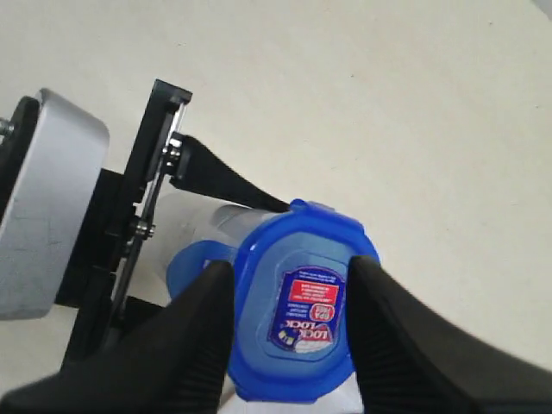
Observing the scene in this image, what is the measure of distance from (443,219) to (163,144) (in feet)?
0.867

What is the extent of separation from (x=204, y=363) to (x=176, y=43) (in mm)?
353

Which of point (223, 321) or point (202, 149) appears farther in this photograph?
point (202, 149)

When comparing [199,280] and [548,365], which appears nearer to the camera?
[199,280]

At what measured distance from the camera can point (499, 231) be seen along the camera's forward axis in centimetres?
38.0

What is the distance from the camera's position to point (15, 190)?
0.142 meters

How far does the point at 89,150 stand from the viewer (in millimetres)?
155

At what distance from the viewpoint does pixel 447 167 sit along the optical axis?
1.276ft

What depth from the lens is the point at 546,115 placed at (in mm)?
415

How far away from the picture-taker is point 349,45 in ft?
1.336

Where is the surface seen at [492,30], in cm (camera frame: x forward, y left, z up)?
(43.2, -21.9, 16.1)

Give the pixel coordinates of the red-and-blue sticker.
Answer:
(306, 315)

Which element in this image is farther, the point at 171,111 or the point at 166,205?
the point at 166,205

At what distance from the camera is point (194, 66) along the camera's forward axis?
382mm

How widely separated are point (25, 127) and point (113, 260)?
0.084 m

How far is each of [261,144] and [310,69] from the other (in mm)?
88

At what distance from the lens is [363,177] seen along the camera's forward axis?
0.377 m

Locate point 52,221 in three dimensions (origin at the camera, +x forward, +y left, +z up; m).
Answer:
(0.152, 0.079, -0.011)
